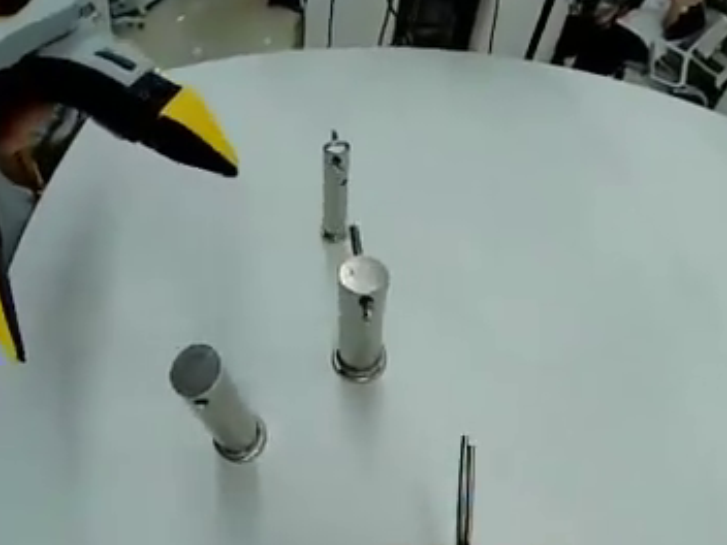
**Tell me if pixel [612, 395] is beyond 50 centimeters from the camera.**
No.

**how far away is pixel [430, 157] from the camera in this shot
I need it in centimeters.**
33.3 centimeters.

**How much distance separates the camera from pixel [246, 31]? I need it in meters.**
2.563 meters.

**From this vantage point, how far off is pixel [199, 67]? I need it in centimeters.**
45.2 centimeters.

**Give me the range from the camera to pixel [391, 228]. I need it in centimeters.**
27.7 centimeters.

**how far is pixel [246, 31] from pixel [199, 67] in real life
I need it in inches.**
102.6 inches.

